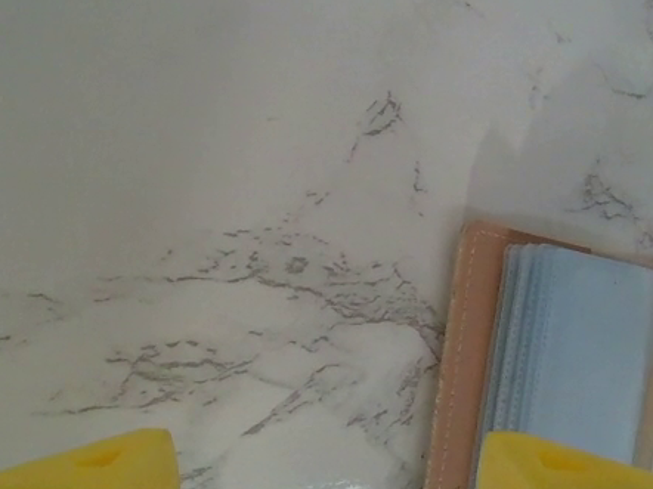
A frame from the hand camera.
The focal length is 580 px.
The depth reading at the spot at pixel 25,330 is 11.0 cm.
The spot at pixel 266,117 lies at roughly 13.4 cm from the camera.
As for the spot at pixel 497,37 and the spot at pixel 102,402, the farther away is the spot at pixel 497,37.
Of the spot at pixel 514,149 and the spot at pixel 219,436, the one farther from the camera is the spot at pixel 514,149.
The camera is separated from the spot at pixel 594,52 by 19.0 cm.
